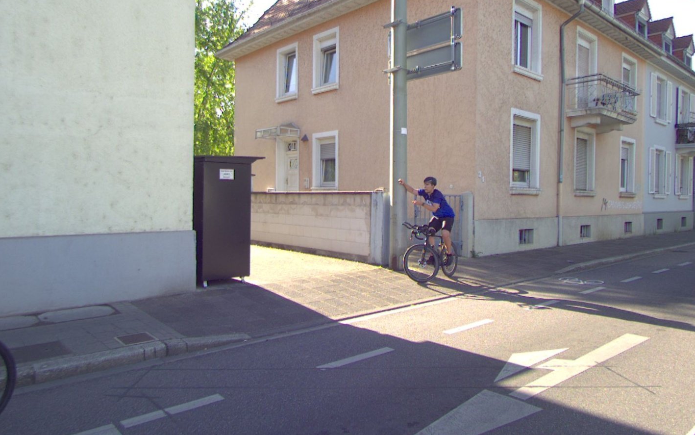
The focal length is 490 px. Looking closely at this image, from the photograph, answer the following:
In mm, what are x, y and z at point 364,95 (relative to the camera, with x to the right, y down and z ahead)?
(512, -3615, 14966)

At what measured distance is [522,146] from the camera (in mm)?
14231

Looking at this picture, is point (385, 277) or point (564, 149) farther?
point (564, 149)

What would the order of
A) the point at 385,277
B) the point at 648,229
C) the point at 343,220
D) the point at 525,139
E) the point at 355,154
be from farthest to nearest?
the point at 648,229 → the point at 355,154 → the point at 525,139 → the point at 343,220 → the point at 385,277

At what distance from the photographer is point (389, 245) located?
397 inches

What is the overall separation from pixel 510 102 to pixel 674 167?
48.9ft

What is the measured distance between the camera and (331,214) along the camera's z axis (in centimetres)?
1112

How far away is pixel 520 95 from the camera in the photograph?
13.7 metres

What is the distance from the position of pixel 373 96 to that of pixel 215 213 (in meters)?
8.59

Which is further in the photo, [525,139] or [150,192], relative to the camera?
[525,139]

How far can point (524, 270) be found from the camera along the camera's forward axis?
10.6 metres

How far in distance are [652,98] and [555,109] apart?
925 cm

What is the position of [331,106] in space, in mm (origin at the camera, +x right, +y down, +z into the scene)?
(-571, -3565, 16112)

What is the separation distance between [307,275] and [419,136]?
6.50 metres

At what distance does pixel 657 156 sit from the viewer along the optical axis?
21985mm

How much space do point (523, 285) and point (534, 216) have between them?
19.4 feet

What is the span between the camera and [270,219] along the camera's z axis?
12903 millimetres

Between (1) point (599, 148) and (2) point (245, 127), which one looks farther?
(2) point (245, 127)

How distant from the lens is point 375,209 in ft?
33.1

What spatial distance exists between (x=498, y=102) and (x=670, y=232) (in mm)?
13505

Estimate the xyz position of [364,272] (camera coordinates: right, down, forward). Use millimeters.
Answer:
(304, 970, 9061)

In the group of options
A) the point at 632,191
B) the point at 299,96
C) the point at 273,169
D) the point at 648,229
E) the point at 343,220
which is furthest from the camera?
the point at 648,229

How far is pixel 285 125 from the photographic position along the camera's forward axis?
16870 mm
